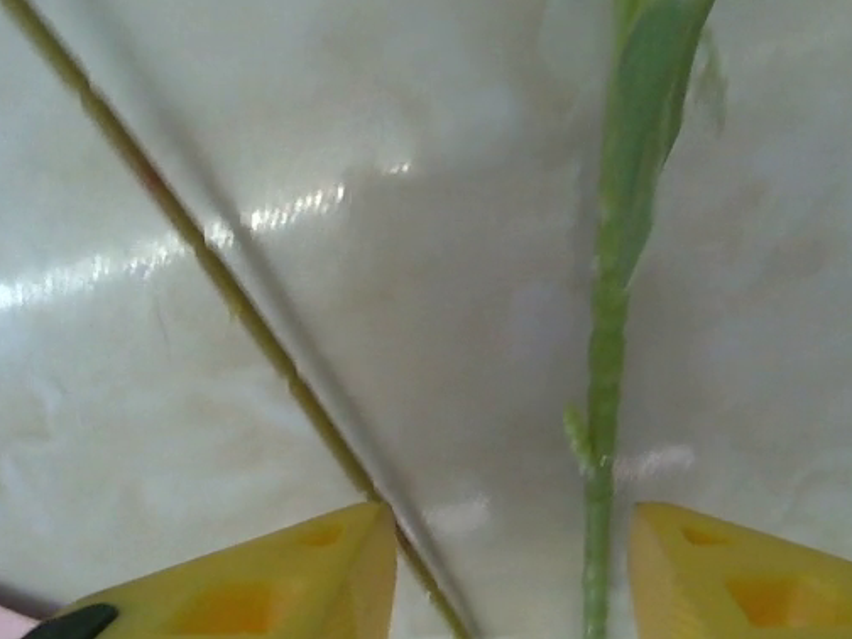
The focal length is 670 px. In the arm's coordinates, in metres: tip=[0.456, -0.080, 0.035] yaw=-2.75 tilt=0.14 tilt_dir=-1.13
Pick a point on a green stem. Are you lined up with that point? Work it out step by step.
Green stem: pixel (607, 345)
Spot straight below the gripper: (513, 439)
Error right in the image: about 0.015 m
Error up in the image: about 0.019 m
Image right, in the arm's axes = (cos(yaw), sin(yaw)) = (cos(-2.75), sin(-2.75)) = (-0.924, -0.382)
Image up, in the arm's axes = (-sin(yaw), cos(yaw)) = (0.382, -0.924)
Move = error right * image right + error up * image up = 0.015 * (-0.924, -0.382) + 0.019 * (0.382, -0.924) = (-0.007, -0.023) m
New position = tip + move = (0.456, -0.080) + (-0.007, -0.023) = (0.449, -0.103) m
Length of the move = sqrt((-0.007)^2 + (-0.023)^2) = 0.024 m
Lined up (within 0.02 m)? 0.024 >= 0.02, so no
